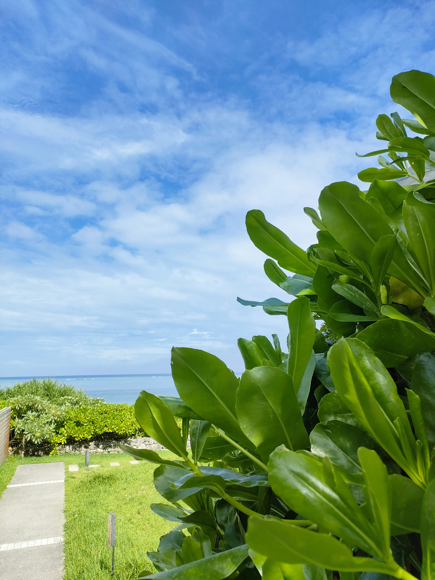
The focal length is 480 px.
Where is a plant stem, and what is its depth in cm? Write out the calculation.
Pixel: (241, 448)
Endpoints: (212, 425), (267, 469)
Size in the image = sqrt((267 - 212)**2 + (469 - 425)**2) = 70 px
Physical size ~ 8.6 cm
Depth = focal length * physical size / size in the image = 480 * 8.6 / 70 = 59.0 cm
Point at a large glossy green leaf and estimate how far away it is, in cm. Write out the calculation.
Pixel: (304, 546)
Endpoints: (247, 530), (390, 570)
Size in the image = sqrt((390 - 247)**2 + (570 - 530)**2) = 148 px
Physical size ~ 14.5 cm
Depth = focal length * physical size / size in the image = 480 * 14.5 / 148 = 47.0 cm
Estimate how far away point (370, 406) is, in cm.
51.3
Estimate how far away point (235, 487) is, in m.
0.597
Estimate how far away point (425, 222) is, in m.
0.568
